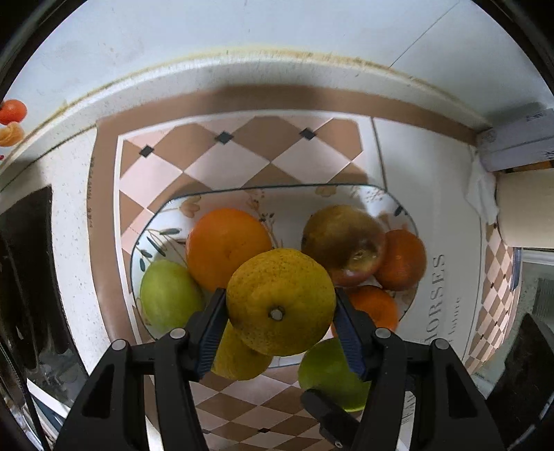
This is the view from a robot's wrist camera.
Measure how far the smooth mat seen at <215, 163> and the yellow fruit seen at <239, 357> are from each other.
Around 16.5 centimeters
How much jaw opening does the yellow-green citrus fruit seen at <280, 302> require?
Around 5.4 centimeters
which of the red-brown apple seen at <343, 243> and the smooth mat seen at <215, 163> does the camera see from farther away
The smooth mat
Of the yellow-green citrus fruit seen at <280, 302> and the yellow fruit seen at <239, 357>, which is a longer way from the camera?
The yellow fruit
